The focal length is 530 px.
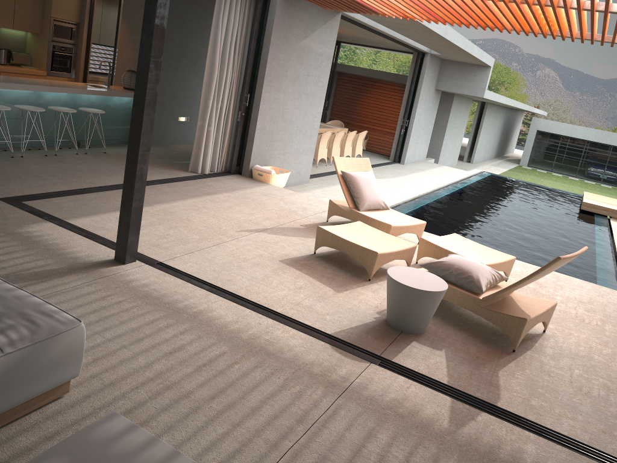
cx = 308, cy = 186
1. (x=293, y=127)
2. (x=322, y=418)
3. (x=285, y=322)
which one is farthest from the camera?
(x=293, y=127)

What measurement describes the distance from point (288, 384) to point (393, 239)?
8.84 ft

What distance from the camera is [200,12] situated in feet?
31.7

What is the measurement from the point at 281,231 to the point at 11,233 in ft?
8.79

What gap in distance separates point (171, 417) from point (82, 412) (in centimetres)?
41

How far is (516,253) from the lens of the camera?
8213mm

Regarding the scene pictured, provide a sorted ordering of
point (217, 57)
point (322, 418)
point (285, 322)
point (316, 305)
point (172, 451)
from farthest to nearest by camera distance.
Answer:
1. point (217, 57)
2. point (316, 305)
3. point (285, 322)
4. point (322, 418)
5. point (172, 451)

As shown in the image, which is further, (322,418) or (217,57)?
(217,57)

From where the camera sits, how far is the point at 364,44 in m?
16.5

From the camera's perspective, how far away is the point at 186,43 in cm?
956

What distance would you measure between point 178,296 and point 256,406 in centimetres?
132

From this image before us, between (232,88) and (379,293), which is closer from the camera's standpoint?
(379,293)

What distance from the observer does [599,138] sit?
28380 mm

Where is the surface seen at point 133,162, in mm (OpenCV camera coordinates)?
(-1347, -187, 4096)

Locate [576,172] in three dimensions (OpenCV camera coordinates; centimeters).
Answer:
(1468, -77, 2912)

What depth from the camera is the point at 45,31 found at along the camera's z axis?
373 inches

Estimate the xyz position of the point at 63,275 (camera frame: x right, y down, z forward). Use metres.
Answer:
(-1.78, 0.64, 3.87)

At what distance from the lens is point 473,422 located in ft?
9.95

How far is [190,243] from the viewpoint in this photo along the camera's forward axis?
16.6 ft

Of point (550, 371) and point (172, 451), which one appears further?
point (550, 371)

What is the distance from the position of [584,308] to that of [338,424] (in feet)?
12.1

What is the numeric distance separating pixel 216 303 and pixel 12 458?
1.81 m

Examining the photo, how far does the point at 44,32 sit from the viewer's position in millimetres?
9492
